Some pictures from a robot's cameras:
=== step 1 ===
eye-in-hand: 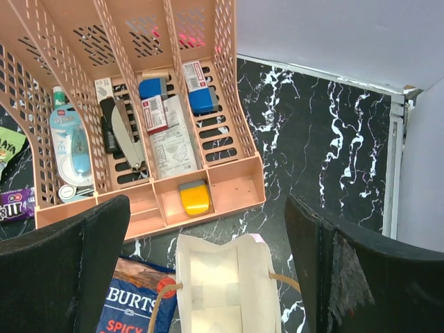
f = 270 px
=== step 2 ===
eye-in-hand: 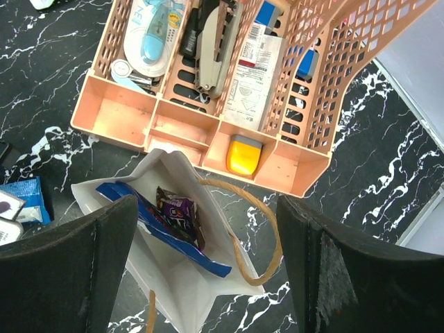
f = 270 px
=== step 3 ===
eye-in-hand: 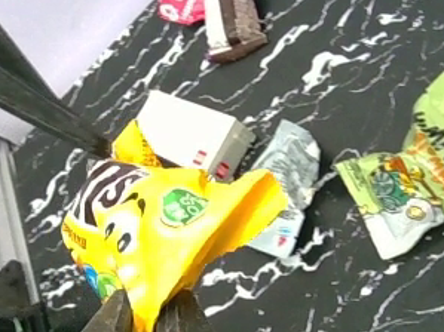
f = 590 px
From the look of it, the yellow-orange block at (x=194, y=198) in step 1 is 0.425m from the camera.
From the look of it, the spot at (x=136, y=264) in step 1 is 0.421m from the camera.
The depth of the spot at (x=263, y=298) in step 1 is 0.264m.
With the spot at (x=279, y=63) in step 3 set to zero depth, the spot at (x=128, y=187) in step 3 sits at -0.388m.
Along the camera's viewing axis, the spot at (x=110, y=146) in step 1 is 0.476m out.
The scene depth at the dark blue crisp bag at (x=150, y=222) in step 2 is 0.237m.
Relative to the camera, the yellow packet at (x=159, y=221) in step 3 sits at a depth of 0.127m.
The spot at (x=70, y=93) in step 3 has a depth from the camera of 0.716m.
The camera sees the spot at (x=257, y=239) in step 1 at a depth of 0.260m.
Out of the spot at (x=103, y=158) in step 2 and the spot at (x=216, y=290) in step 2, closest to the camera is the spot at (x=216, y=290) in step 2.
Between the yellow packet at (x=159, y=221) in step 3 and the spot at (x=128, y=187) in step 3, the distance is 0.018m.
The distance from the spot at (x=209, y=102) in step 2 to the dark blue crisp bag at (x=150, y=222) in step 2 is 0.244m.
